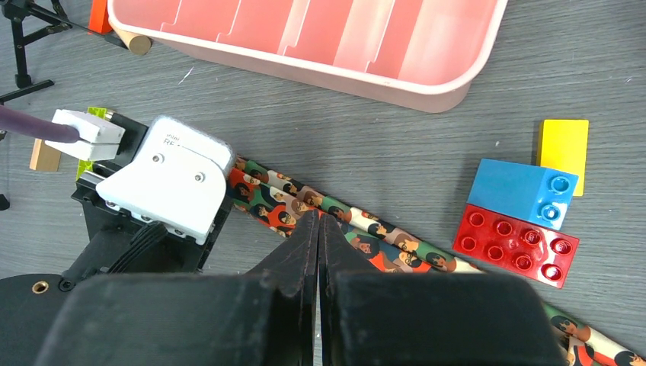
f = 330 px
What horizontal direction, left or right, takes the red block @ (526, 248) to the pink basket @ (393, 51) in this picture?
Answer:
left
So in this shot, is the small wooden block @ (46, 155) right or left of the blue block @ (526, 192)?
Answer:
left
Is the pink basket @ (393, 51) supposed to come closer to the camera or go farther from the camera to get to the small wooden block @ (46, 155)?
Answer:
farther
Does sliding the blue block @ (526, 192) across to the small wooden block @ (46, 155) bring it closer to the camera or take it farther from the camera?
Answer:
farther
